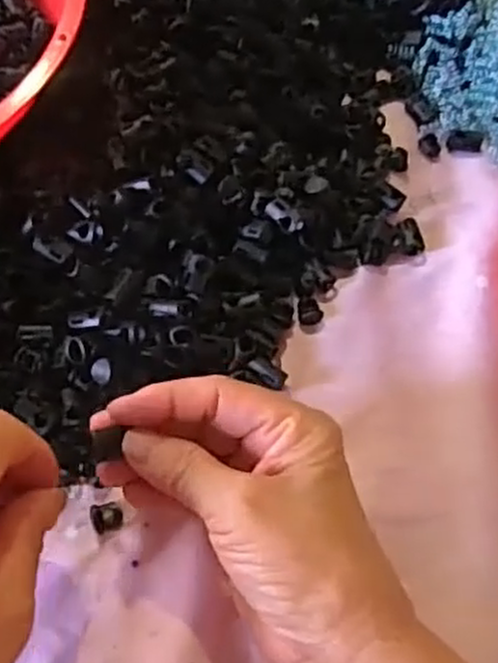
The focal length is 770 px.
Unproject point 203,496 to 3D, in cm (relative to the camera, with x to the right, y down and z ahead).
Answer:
(-1.8, 6.0, 28.4)

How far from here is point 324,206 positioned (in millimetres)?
420

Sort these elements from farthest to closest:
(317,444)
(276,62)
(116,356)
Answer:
1. (276,62)
2. (116,356)
3. (317,444)

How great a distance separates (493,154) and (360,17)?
0.419 feet

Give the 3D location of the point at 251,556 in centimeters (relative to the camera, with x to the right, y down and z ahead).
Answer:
(0.0, 7.8, 27.3)

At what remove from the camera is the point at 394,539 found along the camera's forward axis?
363 mm

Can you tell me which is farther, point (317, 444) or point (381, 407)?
point (381, 407)

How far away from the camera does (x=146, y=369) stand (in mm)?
366

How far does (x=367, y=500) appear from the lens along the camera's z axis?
37.1 centimetres

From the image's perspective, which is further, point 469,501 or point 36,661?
point 469,501

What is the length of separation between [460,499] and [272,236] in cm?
15.9

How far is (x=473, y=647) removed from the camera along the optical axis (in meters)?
0.34

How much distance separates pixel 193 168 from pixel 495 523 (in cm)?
22.4

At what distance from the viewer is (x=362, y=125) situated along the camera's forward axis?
479mm

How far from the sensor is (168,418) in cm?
30.5

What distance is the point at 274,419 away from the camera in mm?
303

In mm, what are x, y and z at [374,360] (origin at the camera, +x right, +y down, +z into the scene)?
(63, 14, 402)

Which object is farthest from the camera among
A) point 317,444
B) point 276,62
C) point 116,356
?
point 276,62

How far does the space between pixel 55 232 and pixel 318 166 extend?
168 mm

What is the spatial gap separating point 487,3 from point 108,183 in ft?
0.98

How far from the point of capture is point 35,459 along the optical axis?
0.29 meters

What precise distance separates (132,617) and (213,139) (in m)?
0.24

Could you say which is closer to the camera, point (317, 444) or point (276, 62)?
point (317, 444)
